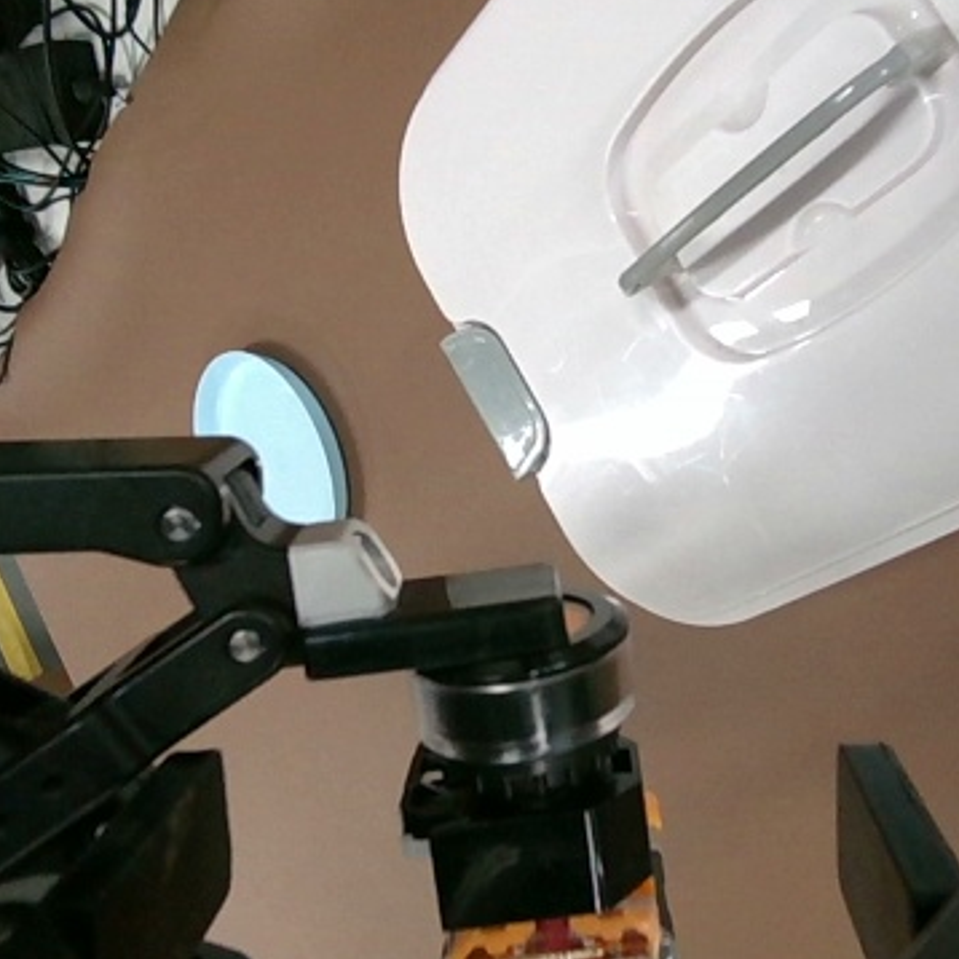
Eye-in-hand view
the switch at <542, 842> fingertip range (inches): 1.7
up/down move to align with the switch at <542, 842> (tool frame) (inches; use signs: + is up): -1.2
